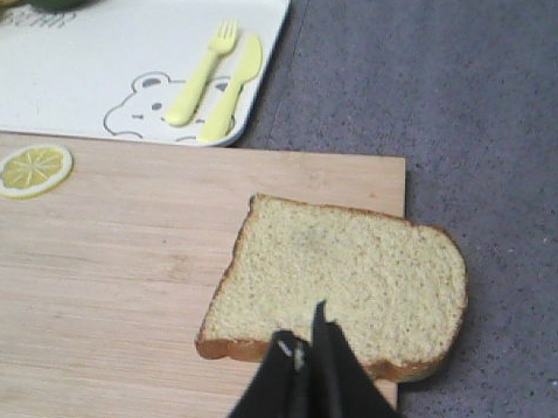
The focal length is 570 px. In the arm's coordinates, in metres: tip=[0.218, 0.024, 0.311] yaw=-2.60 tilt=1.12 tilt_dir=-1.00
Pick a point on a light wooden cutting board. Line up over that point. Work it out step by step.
Light wooden cutting board: pixel (69, 293)
Going straight down, the gripper lands: below the picture
Gap right in the picture ~ -0.159 m
Gap up in the picture ~ 0.157 m
Picture right, in the arm's axes = (cos(yaw), sin(yaw)) = (cos(-2.60), sin(-2.60)) = (-0.857, -0.516)
Picture up, in the arm's axes = (-sin(yaw), cos(yaw)) = (0.516, -0.857)
Move = gap right * picture right + gap up * picture up = -0.159 * (-0.857, -0.516) + 0.157 * (0.516, -0.857) = (0.217, -0.053) m
Goal = tip + move = (0.218, 0.024) + (0.217, -0.053) = (0.435, -0.029) m
Length of the move = sqrt(0.217**2 + (-0.053)**2) = 0.223 m
Lined up to begin with (within 0.02 m)? 0.223 >= 0.02, so no
